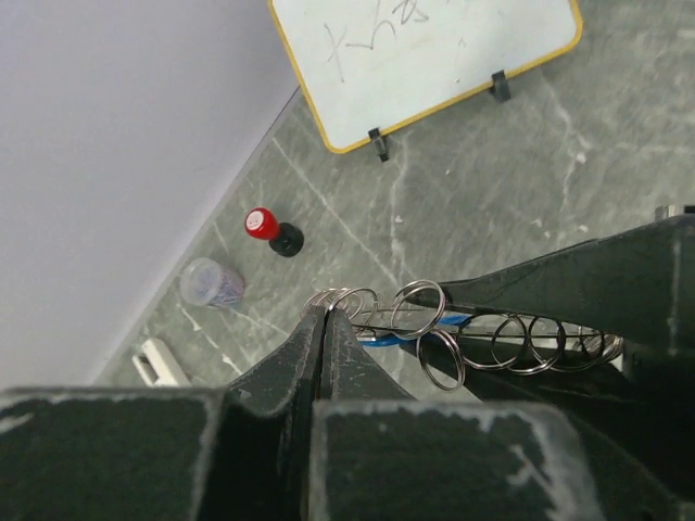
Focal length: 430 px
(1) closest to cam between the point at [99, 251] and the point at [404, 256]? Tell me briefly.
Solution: The closer one is the point at [404, 256].
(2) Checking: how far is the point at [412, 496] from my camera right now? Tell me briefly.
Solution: 0.030 meters from the camera.
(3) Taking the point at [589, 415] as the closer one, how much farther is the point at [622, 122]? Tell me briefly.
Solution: It's 0.315 meters farther away.
